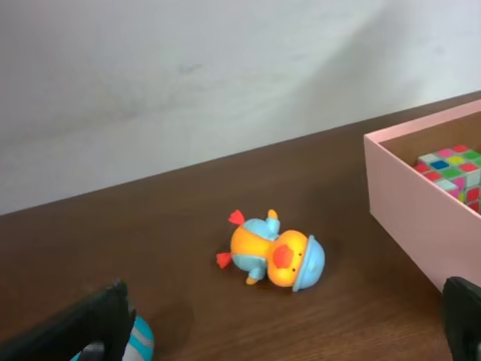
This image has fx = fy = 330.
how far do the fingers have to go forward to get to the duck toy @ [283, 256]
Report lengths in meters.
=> 0.16 m
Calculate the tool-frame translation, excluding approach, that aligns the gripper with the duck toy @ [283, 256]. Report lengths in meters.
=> left: 0.01 m and down: 0.12 m
